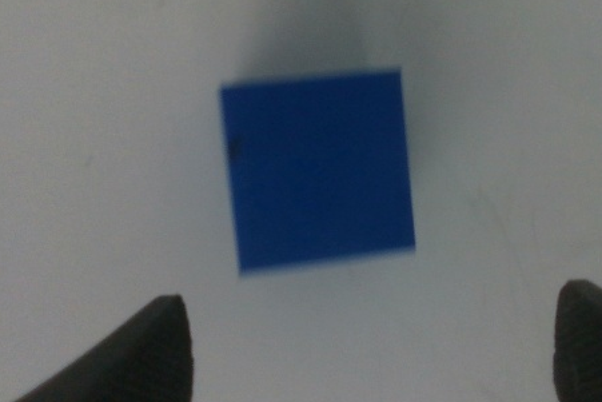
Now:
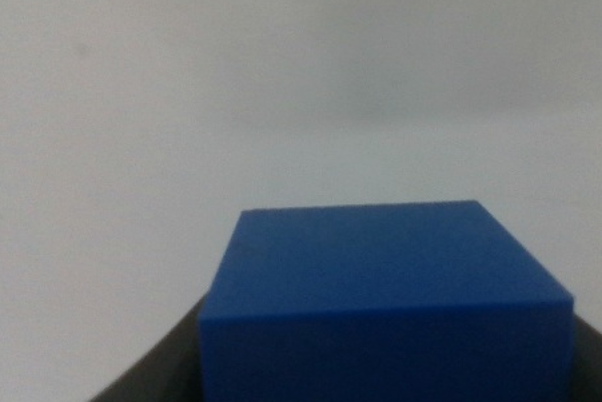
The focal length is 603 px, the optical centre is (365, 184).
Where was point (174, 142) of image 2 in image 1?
hidden
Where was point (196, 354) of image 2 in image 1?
on the gripper
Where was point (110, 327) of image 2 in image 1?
[216, 286]
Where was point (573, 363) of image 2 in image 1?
on the gripper
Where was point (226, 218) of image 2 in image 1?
hidden
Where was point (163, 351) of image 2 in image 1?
on the gripper
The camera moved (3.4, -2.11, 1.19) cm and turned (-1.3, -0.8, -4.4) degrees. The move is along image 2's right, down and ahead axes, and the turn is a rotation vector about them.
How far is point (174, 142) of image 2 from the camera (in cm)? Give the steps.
In image 1: hidden, so can't triangulate
Depth ~ 20.1 cm
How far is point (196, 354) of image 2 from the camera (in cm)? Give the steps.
In image 1: it moves with the camera, so can't triangulate
Depth ~ 9.2 cm
